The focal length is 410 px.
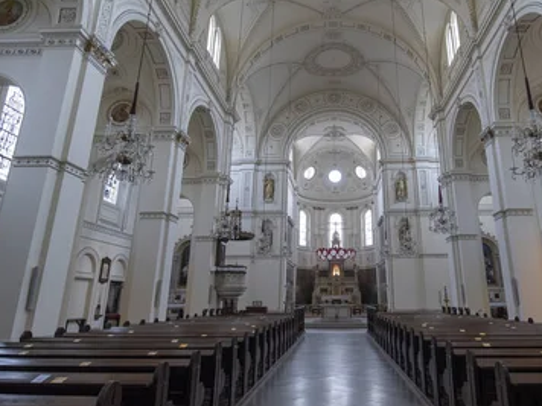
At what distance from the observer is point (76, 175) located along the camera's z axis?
800 centimetres

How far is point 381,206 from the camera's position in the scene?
24.5 meters

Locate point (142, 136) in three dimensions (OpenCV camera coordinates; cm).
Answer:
(-217, -120, 739)

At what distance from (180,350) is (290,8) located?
1513 centimetres

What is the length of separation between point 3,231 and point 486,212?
24.3 metres

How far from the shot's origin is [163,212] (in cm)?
1231

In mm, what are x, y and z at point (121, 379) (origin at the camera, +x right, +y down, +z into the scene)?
(-978, 1176, 3049)

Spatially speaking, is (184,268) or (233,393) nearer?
(233,393)

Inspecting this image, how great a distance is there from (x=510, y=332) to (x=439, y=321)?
9.72 feet

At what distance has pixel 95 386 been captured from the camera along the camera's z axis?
9.12 ft

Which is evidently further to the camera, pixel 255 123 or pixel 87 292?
pixel 255 123

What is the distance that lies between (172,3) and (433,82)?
10.3 meters

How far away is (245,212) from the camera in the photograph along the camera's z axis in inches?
895

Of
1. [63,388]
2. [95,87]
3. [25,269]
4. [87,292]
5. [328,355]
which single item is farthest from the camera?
[87,292]

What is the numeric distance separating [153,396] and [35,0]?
28.8ft

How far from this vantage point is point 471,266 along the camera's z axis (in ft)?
43.8

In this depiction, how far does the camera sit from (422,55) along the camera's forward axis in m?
15.9

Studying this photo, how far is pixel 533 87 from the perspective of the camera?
11521mm

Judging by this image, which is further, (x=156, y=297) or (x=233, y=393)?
(x=156, y=297)

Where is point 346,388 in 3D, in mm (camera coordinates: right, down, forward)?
(1205, 2824, 6407)

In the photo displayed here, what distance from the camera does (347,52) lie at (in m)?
19.4

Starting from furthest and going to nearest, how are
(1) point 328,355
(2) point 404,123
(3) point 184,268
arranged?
(3) point 184,268 > (2) point 404,123 > (1) point 328,355

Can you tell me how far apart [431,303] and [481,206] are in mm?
8563
